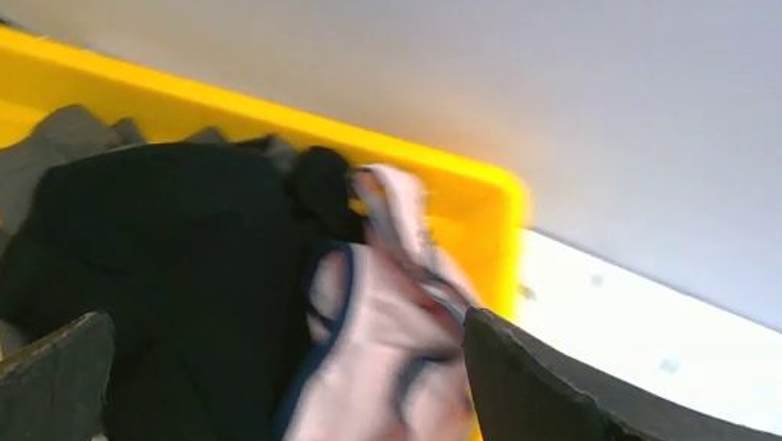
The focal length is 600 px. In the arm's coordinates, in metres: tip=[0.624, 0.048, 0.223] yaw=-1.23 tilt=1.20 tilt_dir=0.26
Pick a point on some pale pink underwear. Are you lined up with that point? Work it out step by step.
Pale pink underwear: pixel (380, 415)
Where the gripper would land if it went straight down: (246, 367)
Gap right in the picture ≈ 0.068 m
Gap up in the picture ≈ -0.018 m
Picture right, in the arm's axes = (cos(yaw), sin(yaw)) = (cos(-1.23), sin(-1.23)) = (0.334, -0.942)
Picture up, in the arm's axes = (-sin(yaw), cos(yaw)) = (0.942, 0.334)
Move = gap right × picture right + gap up × picture up = 0.068 × (0.334, -0.942) + (-0.018) × (0.942, 0.334) = (0.006, -0.070) m
Goal = tip + move = (0.624, 0.048) + (0.006, -0.070) = (0.630, -0.022) m
Length of the move = √(0.006² + (-0.070)²) = 0.070 m
Lined up (within 0.02 m)? 0.070 ≥ 0.02, so no
